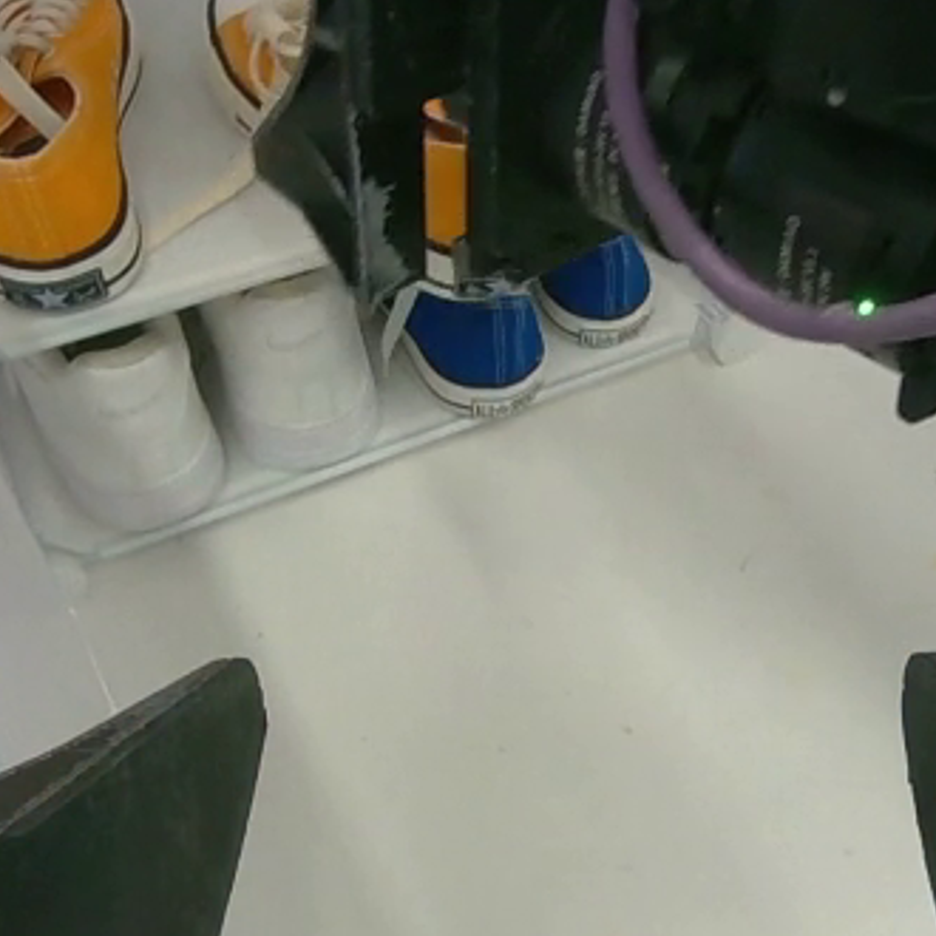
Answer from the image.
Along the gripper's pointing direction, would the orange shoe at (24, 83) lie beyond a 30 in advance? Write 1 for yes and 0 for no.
0

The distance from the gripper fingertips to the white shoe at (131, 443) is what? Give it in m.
Approx. 0.414 m

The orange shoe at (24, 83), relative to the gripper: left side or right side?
Left

